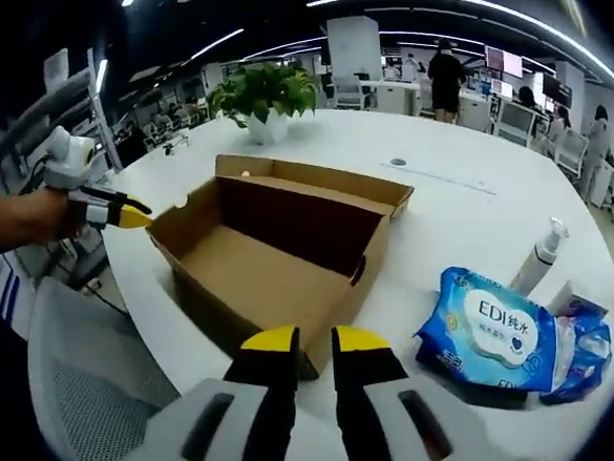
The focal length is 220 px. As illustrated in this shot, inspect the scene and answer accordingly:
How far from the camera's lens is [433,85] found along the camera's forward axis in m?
1.88

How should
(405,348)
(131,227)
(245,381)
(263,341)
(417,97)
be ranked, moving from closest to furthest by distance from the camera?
(245,381) < (263,341) < (405,348) < (131,227) < (417,97)

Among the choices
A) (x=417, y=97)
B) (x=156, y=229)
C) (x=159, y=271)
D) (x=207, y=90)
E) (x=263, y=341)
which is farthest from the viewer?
(x=207, y=90)

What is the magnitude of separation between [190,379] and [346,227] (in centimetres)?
25.5

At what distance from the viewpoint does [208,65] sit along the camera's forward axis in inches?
184.15

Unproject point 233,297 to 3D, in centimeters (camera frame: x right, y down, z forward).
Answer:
(-9.4, 8.6, 26.3)

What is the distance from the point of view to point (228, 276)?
0.29m

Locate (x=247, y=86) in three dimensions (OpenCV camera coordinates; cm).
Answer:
(-17.8, -42.1, 53.2)

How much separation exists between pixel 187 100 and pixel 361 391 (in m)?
7.14

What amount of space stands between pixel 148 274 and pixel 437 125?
1.06m

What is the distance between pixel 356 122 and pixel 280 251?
2.383 ft

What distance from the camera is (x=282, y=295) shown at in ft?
0.85

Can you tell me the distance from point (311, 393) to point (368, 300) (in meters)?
0.12

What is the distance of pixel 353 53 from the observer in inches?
157.51

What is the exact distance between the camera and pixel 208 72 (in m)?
4.80

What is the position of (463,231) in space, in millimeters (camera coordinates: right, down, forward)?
(248, 2, 288)

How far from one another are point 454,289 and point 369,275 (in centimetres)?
9.2

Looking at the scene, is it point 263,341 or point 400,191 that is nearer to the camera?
point 263,341

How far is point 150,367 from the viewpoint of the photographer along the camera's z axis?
200mm

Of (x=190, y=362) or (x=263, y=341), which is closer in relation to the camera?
(x=263, y=341)

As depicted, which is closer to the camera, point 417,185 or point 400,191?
point 400,191

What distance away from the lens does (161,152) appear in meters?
1.10

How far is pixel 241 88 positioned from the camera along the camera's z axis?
0.52m
